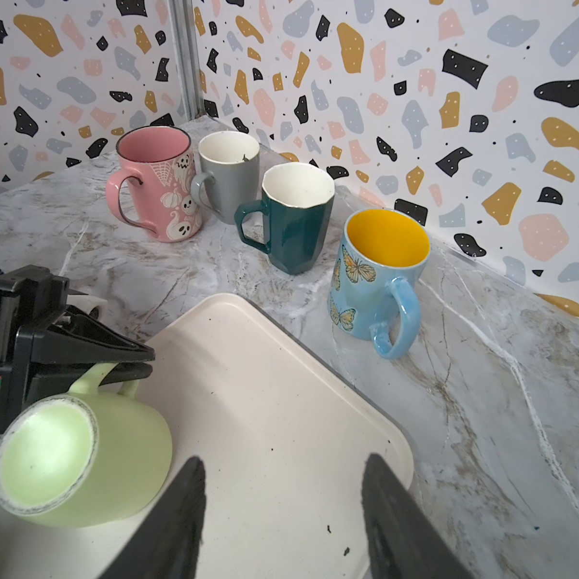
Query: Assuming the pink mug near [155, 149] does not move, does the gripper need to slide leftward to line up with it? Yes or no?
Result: yes
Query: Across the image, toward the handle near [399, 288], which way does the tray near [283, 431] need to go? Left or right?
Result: right
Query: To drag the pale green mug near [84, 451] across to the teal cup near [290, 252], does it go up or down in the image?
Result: up
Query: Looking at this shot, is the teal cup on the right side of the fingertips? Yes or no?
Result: yes
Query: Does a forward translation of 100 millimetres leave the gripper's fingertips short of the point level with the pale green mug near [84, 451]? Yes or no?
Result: no
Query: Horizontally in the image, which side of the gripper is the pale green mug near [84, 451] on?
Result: left
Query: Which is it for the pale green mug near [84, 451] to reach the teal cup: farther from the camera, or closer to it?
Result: farther
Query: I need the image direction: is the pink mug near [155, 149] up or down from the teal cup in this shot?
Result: up
